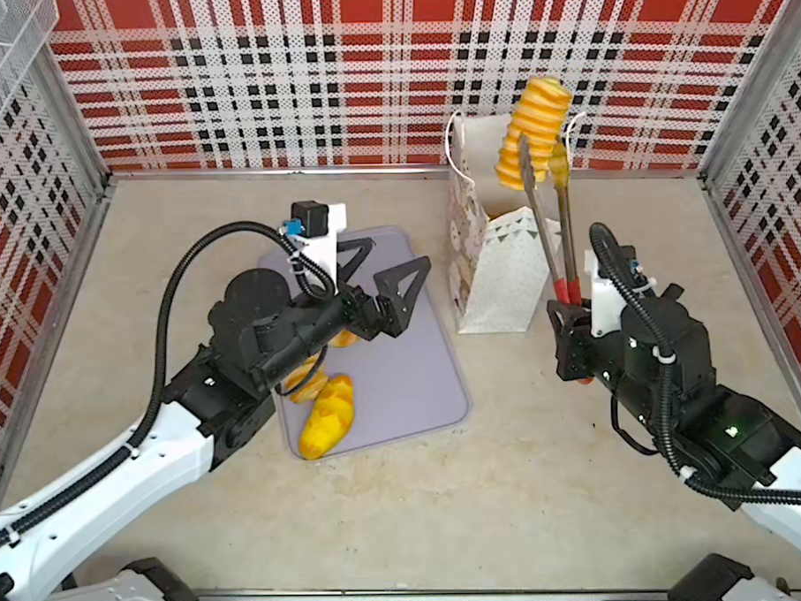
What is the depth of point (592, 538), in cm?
83.3
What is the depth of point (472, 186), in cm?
84.9
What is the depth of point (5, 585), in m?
0.411
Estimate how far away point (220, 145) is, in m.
1.245
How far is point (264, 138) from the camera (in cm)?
123.3
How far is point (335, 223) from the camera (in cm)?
62.3
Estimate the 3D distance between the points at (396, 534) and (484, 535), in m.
0.112
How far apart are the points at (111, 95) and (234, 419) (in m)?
0.791
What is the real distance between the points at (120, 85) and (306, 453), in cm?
70.3
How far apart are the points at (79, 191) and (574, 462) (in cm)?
98.8
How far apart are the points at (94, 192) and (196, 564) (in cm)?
74.2
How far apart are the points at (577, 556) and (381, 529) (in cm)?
24.9
